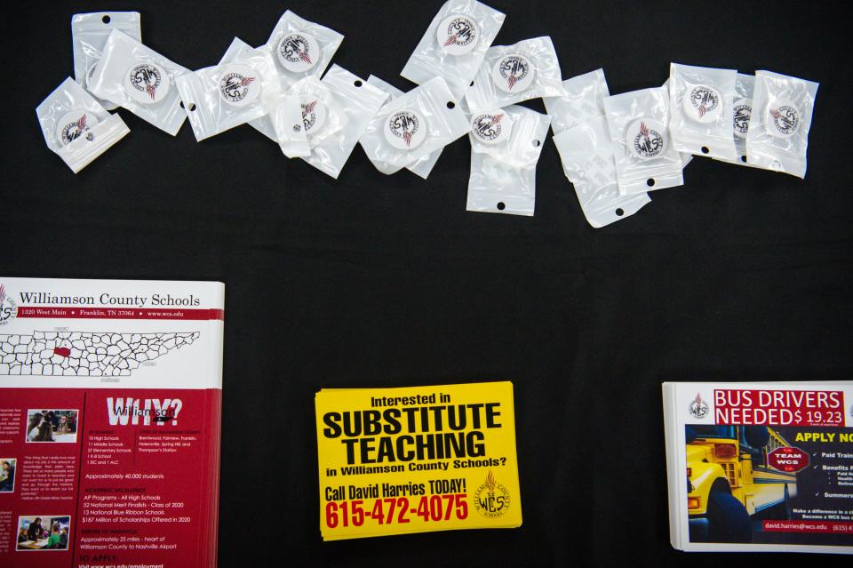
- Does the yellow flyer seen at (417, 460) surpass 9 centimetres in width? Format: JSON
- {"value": true}
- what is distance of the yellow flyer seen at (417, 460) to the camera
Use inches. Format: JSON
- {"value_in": 21.5}
